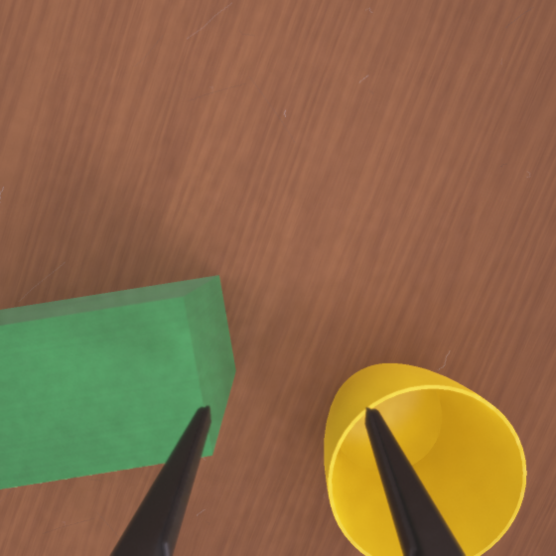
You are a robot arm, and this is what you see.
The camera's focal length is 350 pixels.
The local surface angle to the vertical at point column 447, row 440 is 18°.
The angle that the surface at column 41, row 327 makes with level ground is 0°.
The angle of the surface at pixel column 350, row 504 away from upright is 8°.
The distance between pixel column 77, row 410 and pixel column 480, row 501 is 21.7 cm.
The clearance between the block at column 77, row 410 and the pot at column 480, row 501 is 5.8 cm.
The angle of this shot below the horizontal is 84°.
